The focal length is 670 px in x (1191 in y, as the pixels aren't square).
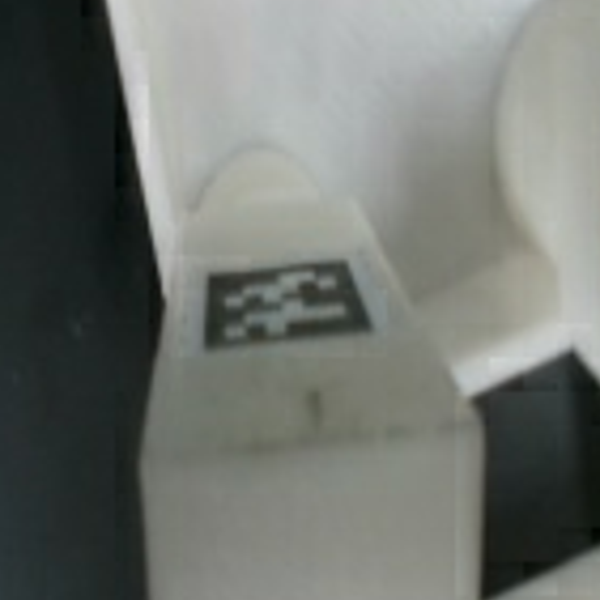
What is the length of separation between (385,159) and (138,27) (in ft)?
0.18

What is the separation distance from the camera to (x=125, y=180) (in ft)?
0.47

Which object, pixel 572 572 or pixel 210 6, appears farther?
pixel 572 572

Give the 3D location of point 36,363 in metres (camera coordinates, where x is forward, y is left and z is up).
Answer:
(0.146, 0.059, -0.008)

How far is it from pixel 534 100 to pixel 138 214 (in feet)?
0.27

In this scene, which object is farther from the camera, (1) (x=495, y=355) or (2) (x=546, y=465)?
(2) (x=546, y=465)

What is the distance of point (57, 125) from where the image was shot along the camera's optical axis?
13.8 centimetres

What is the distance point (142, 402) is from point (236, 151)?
39 millimetres

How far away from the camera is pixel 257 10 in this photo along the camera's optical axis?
0.457ft

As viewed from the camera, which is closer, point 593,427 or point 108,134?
point 108,134

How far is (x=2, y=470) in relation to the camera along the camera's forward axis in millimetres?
149

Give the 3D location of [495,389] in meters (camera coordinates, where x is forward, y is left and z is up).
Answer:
(0.159, -0.045, -0.012)

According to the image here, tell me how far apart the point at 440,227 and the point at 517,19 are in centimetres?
2.8

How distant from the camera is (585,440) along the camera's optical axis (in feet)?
0.54

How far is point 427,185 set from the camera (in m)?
0.15

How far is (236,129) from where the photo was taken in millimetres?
142

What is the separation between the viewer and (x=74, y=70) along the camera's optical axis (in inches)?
5.40

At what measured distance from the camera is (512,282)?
0.15 m

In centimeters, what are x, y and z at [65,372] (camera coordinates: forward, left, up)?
(14.7, 5.2, -0.9)

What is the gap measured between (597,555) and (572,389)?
2.5 centimetres
